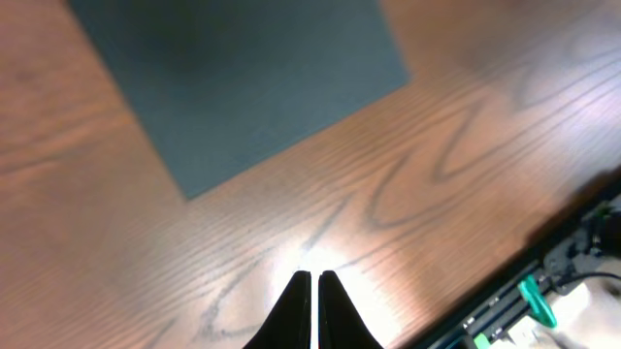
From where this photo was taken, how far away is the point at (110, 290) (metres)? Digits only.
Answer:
0.302
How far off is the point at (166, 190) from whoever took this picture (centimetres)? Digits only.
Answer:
30.5
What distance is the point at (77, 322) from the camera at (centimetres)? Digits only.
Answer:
29.8
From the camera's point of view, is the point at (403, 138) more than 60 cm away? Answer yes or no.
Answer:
no
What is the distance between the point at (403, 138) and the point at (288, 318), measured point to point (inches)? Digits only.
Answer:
12.6
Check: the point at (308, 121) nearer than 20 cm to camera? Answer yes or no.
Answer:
no
